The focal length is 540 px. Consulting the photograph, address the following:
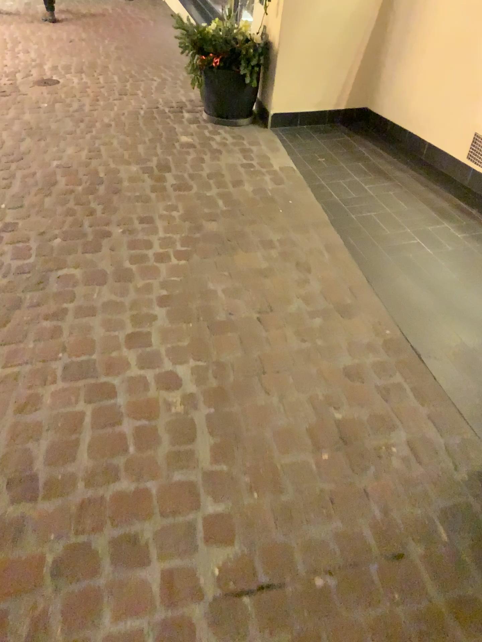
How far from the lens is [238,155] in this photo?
3250mm

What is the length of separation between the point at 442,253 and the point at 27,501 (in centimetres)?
194

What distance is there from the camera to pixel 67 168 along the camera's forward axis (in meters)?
2.94

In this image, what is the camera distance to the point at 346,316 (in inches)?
80.1

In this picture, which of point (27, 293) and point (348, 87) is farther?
point (348, 87)

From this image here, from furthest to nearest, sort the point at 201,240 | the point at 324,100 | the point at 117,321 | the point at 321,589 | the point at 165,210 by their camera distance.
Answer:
1. the point at 324,100
2. the point at 165,210
3. the point at 201,240
4. the point at 117,321
5. the point at 321,589

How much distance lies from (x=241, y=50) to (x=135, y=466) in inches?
116

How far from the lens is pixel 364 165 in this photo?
10.5 feet

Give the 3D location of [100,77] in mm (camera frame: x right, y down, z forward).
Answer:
(-1151, -1951, 4410)

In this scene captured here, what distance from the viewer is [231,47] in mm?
3445

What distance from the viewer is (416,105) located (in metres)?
3.22

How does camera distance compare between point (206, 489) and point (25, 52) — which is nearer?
point (206, 489)

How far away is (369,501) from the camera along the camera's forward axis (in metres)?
1.40

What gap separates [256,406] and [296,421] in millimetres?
131

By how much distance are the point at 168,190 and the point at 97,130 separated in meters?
1.00

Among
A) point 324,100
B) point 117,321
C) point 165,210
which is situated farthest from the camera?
point 324,100

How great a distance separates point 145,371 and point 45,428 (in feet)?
1.17

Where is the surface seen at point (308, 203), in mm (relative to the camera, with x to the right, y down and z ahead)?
(359, -580, 2793)

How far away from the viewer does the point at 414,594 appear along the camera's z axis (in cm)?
121

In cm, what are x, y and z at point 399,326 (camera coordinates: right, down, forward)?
(60, 4, 200)

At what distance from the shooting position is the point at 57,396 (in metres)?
1.63

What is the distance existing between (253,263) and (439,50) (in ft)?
5.81

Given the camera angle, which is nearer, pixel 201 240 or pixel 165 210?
pixel 201 240
